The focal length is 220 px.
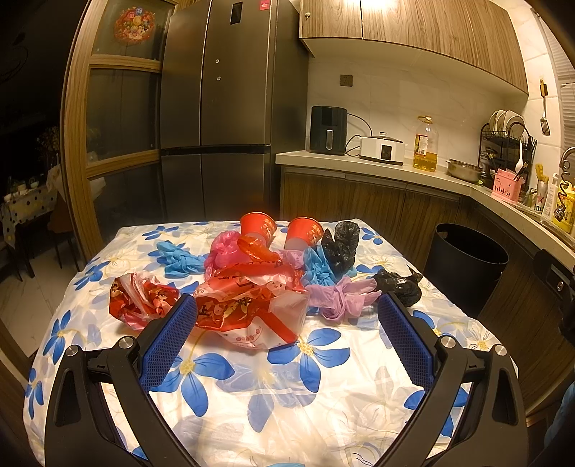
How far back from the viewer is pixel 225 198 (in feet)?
3.547

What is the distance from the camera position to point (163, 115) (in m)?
1.013

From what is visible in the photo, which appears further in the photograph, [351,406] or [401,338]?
[351,406]

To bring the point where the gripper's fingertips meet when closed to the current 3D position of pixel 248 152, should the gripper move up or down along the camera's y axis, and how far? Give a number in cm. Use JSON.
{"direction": "up", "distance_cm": 40.7}

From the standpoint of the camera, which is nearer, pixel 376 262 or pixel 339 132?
pixel 376 262

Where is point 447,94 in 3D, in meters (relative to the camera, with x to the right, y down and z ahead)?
(1.123, -0.979, 1.000)

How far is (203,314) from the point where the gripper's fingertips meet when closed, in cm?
14.7

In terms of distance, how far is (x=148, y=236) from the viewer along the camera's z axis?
1.613 ft

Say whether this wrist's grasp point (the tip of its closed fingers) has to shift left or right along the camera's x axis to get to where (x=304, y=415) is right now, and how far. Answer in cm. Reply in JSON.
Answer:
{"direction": "right", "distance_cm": 1.9}

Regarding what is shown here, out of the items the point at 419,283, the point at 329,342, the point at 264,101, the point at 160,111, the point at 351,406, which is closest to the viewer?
the point at 351,406

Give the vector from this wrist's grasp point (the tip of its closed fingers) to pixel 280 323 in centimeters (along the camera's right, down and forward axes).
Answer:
(-0.6, 6.6, 11.2)

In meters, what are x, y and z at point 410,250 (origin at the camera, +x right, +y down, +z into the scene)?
(0.632, 0.078, 1.005)

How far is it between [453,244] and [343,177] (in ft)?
1.965

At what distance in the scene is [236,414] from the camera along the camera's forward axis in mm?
160

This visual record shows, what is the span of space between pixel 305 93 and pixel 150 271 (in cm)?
146.0

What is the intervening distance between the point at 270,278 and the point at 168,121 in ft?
3.962

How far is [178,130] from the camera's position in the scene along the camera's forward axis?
3.338 ft

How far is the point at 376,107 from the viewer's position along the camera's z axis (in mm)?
1237

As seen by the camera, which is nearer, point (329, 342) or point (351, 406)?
point (351, 406)

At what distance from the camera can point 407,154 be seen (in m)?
1.286

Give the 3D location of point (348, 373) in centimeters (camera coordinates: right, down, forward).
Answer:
(7.4, 16.5, 22.1)

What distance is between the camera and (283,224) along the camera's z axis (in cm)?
62.9

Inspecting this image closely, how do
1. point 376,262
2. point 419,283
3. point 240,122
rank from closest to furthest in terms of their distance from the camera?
point 419,283, point 376,262, point 240,122

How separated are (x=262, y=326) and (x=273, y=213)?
936mm

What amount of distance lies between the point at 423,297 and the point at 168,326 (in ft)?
1.341

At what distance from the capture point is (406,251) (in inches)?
39.89

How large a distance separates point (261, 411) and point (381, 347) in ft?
0.583
